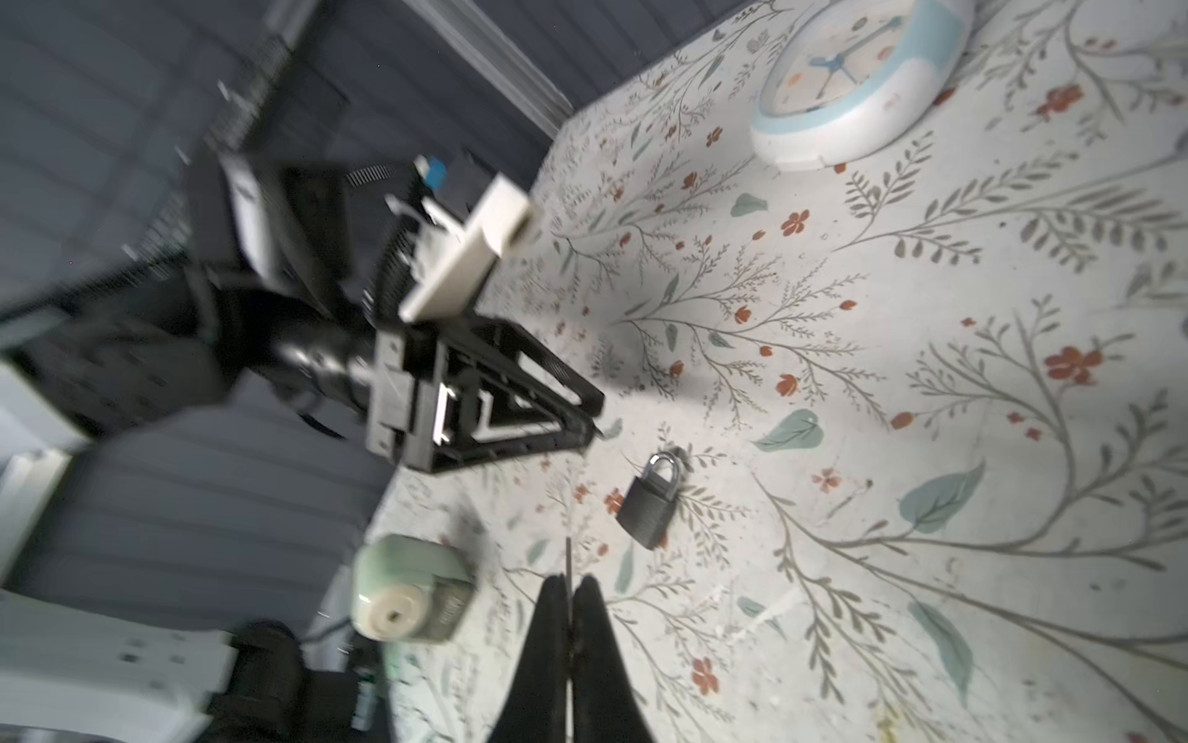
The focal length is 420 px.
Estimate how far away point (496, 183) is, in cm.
20.4
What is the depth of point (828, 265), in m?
0.227
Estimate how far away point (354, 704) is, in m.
0.404
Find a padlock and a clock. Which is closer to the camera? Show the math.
Padlock: pixel (649, 504), depth ≈ 24.1 cm
Clock: pixel (864, 65), depth ≈ 21.9 cm
Comparison: 21.9 < 24.1
Closer: clock
